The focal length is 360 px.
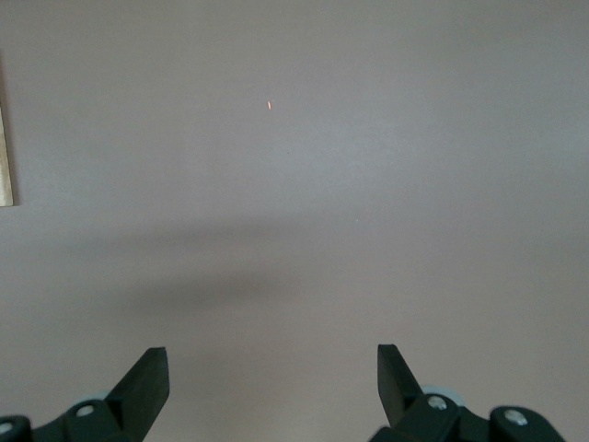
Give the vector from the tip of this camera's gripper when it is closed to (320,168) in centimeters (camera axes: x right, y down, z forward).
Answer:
(4.9, -14.7, 40.8)

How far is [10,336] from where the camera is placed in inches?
23.08

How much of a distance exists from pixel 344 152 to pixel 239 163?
0.168 meters

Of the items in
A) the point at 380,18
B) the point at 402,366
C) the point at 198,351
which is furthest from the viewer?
the point at 198,351

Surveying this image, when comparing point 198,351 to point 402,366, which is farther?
point 198,351

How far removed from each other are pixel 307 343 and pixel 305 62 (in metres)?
0.457

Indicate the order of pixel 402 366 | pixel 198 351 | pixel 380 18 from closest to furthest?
1. pixel 402 366
2. pixel 380 18
3. pixel 198 351

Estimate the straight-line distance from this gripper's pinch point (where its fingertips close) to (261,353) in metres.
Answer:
0.469

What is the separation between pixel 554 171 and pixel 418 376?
1.352ft

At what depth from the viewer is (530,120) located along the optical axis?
572 millimetres

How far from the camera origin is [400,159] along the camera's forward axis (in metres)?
0.574

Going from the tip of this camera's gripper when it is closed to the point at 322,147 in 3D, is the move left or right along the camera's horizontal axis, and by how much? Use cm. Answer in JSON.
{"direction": "right", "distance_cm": 5.2}

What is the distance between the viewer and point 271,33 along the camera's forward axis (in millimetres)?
547

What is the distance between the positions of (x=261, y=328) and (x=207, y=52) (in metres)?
0.450

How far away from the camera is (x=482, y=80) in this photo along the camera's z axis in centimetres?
56.3

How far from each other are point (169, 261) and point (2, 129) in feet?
1.072

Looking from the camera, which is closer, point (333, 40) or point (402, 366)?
point (402, 366)

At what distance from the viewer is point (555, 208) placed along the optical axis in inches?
23.18

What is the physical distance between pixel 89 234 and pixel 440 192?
1.884 ft

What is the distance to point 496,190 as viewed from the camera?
583 mm

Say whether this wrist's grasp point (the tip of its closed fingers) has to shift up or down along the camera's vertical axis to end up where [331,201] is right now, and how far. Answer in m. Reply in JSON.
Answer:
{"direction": "up", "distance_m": 0.094}

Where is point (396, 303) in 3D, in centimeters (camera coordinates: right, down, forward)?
(16.7, 13.6, 59.9)

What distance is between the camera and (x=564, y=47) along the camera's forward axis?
0.561m

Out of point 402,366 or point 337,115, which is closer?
point 402,366

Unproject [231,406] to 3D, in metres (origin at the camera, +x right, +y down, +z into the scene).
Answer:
(-0.113, 0.317, 0.610)

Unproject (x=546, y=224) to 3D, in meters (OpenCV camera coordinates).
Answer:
(0.418, 0.003, 0.591)

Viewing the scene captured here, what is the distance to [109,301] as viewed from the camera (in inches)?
23.04
